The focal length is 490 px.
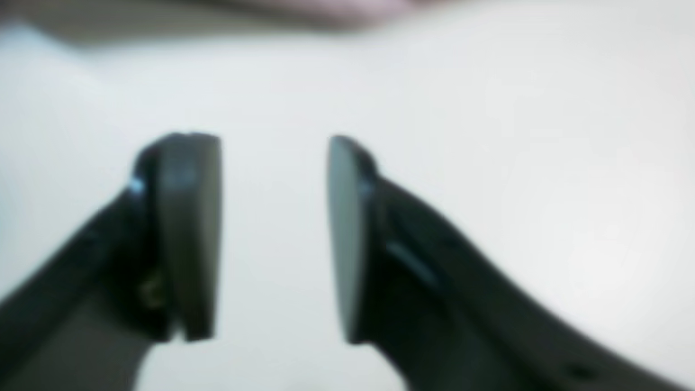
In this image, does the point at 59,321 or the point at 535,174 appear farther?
the point at 535,174

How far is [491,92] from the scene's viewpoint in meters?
0.239

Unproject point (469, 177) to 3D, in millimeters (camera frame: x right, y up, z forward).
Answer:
(54, 8, 234)

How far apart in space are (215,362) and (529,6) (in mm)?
218

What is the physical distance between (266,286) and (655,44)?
219 mm

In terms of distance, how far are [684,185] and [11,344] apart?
286 millimetres

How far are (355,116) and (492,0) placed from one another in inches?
3.38

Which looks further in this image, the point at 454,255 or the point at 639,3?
the point at 639,3

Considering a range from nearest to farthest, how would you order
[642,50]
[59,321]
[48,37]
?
[59,321]
[48,37]
[642,50]

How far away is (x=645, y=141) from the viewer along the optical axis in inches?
10.07

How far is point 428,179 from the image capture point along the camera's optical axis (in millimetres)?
229

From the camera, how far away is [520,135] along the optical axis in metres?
0.241

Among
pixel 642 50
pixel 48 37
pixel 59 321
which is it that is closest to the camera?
pixel 59 321

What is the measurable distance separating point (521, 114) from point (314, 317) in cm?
13.2

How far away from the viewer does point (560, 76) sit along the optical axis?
0.247m

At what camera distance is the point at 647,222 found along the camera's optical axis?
0.253 metres

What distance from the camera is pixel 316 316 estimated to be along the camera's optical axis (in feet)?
0.724

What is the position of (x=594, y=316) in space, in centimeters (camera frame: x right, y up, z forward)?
(11.1, -5.6, 24.4)

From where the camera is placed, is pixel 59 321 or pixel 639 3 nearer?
pixel 59 321

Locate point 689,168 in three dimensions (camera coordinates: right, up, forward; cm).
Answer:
(16.0, 1.2, 26.0)

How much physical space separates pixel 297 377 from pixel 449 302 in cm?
16.6

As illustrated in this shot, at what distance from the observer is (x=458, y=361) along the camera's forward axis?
0.070 metres

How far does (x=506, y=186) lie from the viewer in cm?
23.8
